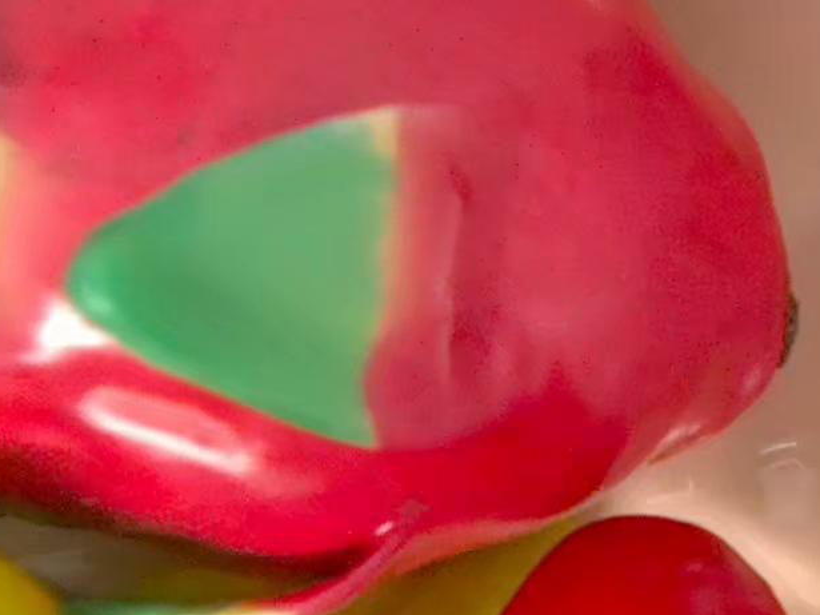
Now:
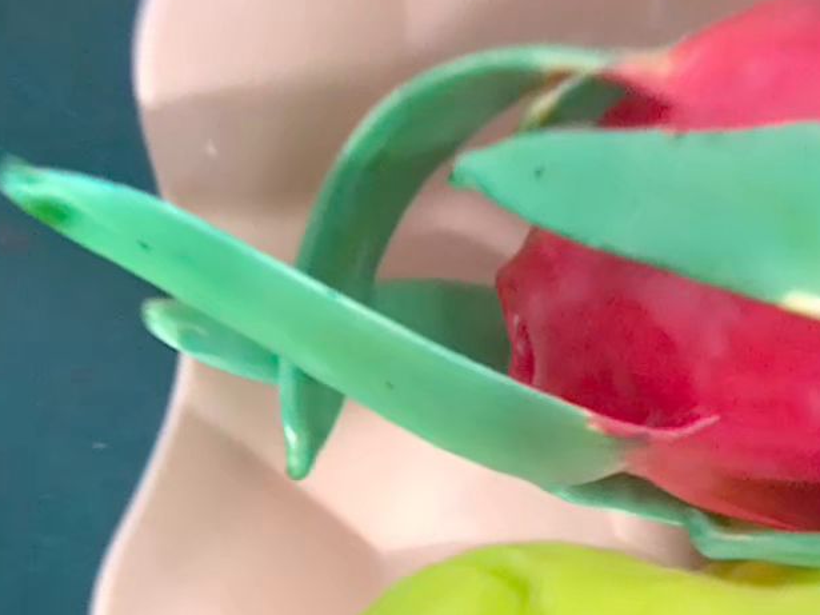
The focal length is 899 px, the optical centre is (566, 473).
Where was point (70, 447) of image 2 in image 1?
out of view
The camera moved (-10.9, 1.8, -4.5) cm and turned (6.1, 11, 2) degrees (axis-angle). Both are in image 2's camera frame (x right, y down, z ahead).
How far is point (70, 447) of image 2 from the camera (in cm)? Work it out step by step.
Match in image 1: out of view, so can't triangulate
Depth ~ 19.7 cm
